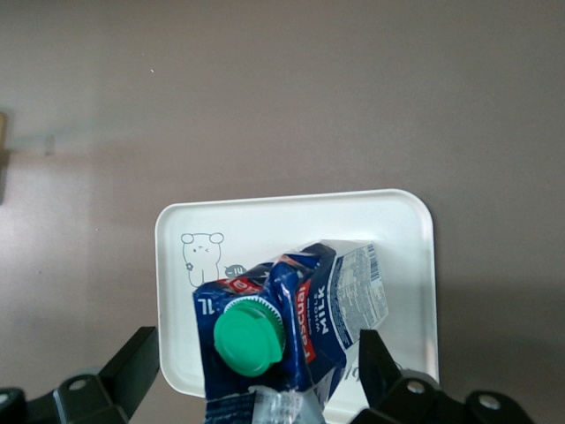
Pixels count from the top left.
Q: If you measured straight from the spot at pixel (481, 218) to the spot at pixel (500, 210) with a ruler, what would you get?
A: 1.6 cm
Q: At what distance from the camera does the spot at pixel (86, 186) appear?
A: 47.7 cm
Q: camera distance: the spot at pixel (481, 218) less than the spot at pixel (297, 200)? Answer yes or no.
A: Yes
Q: depth of the spot at pixel (412, 337)
A: 30.1 cm
Q: what is distance of the spot at pixel (53, 122) to the camera
A: 50.7 cm
Q: Say the depth of the spot at pixel (400, 94).
A: 31.2 cm
